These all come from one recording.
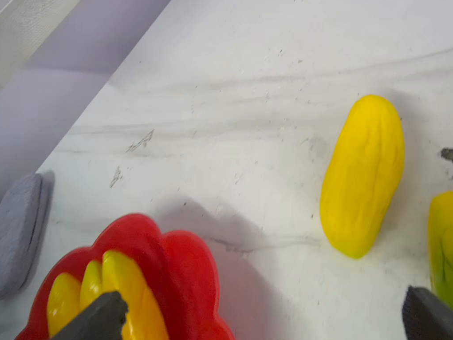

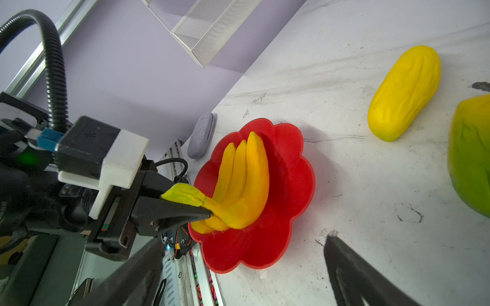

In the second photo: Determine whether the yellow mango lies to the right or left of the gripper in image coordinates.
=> Right.
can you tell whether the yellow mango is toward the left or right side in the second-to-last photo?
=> Right.
